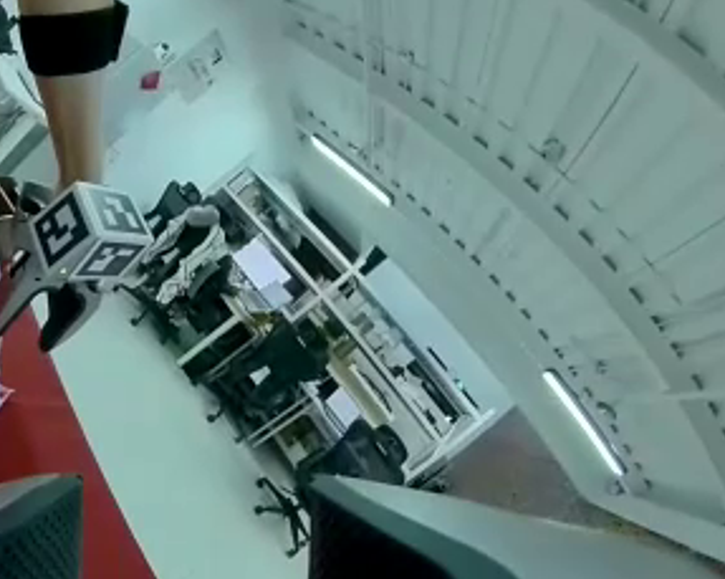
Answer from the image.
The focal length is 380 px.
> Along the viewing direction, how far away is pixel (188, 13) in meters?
2.36 m
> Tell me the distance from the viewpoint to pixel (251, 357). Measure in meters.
2.84 m
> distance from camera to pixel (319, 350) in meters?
2.83 m
